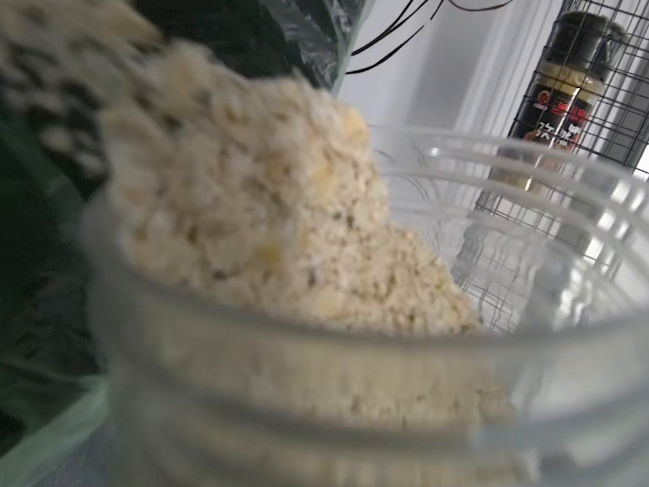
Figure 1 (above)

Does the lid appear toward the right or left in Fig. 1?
Right.

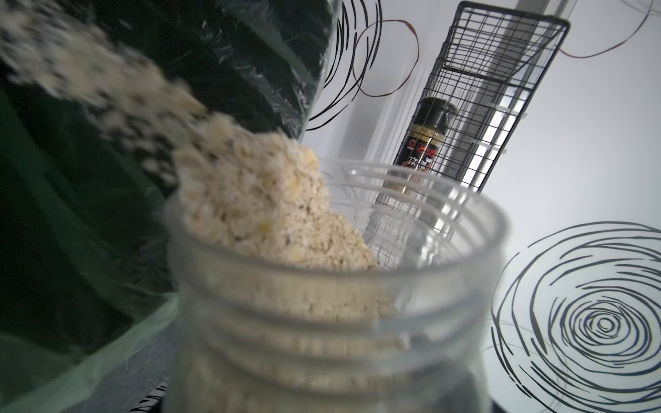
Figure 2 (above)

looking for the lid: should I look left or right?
Right.

